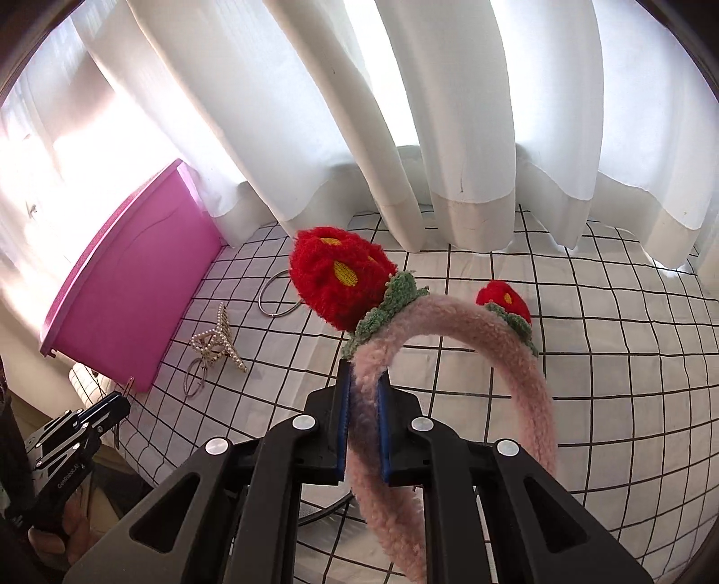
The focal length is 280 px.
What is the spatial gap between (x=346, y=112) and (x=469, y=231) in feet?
0.534

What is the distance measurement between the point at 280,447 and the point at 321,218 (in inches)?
11.62

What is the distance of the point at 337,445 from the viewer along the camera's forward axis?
7.1 cm

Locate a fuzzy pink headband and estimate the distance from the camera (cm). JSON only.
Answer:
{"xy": [508, 359], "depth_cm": 12.4}

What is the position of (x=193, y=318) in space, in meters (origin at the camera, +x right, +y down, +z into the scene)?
(-0.255, 0.018, 0.364)

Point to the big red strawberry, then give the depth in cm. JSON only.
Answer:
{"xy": [339, 278], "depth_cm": 11.4}

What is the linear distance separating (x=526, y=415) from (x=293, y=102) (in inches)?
14.33

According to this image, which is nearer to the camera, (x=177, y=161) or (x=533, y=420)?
(x=533, y=420)

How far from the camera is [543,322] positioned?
0.214 metres

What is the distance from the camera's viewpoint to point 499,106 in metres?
0.154

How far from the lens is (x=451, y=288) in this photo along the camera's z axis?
0.871 ft

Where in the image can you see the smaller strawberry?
(505, 301)

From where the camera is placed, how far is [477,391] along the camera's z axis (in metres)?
0.203

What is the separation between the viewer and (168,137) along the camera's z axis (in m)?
0.264

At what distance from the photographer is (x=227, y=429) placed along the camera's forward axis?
0.243m

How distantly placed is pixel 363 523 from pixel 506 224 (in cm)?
30.1

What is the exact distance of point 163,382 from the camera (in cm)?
30.9

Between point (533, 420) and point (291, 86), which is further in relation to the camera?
point (291, 86)

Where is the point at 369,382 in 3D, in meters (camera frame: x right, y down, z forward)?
(0.003, 0.028, 0.101)

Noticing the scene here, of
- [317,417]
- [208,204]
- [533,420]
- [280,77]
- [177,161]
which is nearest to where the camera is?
[317,417]
